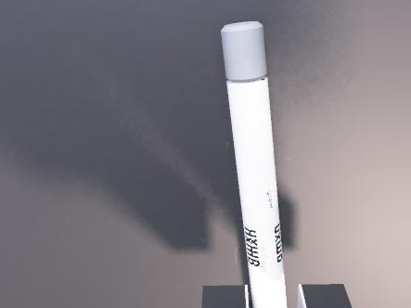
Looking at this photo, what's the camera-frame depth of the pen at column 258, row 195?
roughly 11.6 centimetres
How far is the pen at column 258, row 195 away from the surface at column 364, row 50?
roughly 4.3 centimetres
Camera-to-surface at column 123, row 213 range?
roughly 13.1 centimetres
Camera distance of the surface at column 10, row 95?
roughly 12.0 centimetres
